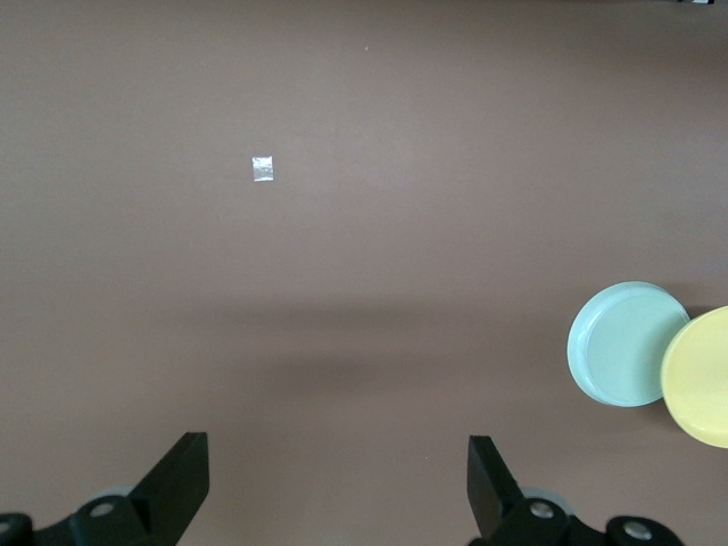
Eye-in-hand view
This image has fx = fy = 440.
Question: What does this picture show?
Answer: It shows a plain brownish surface with a light blue round dish and a yellow one overlapping at the right, a small shiny square piece, and two black gripper fingers at the bottom.

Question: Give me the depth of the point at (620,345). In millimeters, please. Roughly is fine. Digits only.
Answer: 587

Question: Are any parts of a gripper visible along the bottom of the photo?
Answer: Yes, two black gripper parts are visible there.

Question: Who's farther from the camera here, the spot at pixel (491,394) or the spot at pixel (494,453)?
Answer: spot at pixel (491,394)

